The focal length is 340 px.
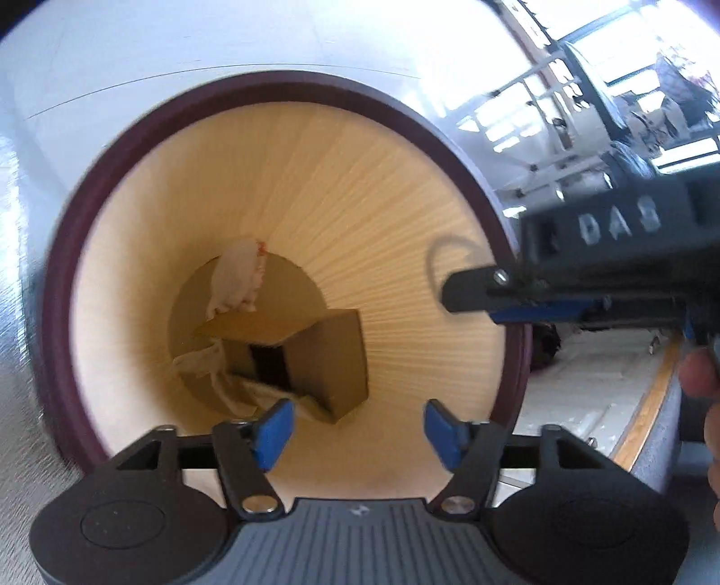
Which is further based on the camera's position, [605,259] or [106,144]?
[106,144]

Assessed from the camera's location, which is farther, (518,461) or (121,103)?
(121,103)

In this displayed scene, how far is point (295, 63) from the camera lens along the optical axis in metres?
0.69

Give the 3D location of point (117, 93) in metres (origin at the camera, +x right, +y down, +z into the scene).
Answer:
(-0.563, -0.545, 0.478)

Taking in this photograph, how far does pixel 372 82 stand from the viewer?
809 millimetres

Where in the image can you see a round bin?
(288,78)

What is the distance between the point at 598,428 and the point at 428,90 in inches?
42.94

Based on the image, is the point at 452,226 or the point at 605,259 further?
the point at 452,226

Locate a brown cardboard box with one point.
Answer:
[333,355]

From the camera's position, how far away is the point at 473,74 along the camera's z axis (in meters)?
1.06

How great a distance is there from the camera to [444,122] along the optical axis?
927mm

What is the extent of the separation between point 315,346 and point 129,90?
79.1cm

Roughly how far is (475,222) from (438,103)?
101.4 centimetres

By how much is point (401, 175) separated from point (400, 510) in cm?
19.0

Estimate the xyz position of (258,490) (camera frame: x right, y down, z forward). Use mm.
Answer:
(-22, 36, 65)

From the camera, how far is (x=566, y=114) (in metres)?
1.17

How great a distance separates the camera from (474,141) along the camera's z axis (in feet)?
3.25

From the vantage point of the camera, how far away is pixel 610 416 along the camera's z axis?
1.597ft

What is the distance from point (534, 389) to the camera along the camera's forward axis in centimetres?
78.4
